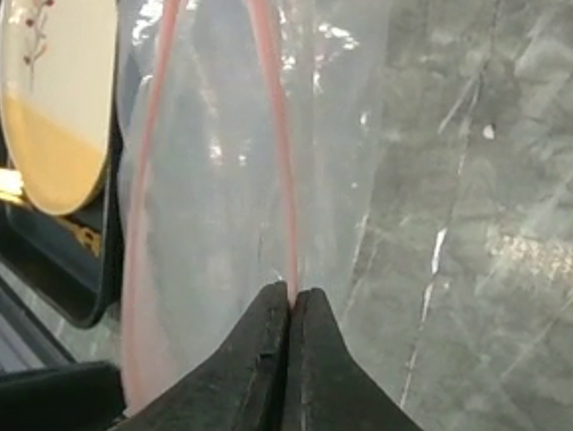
Input: How much further from the lens than the spot at column 302, row 298 is the spot at column 387, row 153 (cm)? Round it. Don't use digits.
Output: Nineteen centimetres
Input: Find the depth of the spot at column 242, row 330. (in cm) Round it. Don't use digits.
Output: Twelve centimetres
Input: Need depth of the spot at column 439, row 108 from the camera. (in cm) Round it. Don't use digits.
Output: Thirty centimetres
Input: Quick one: depth of the spot at column 427, row 191 (cm)? Round it. Don't use digits.
Output: Thirty-one centimetres
Input: At what distance from the camera does the spot at column 415, row 281 appear (cm)? Round it. Don't use digits.
Output: Thirty-two centimetres
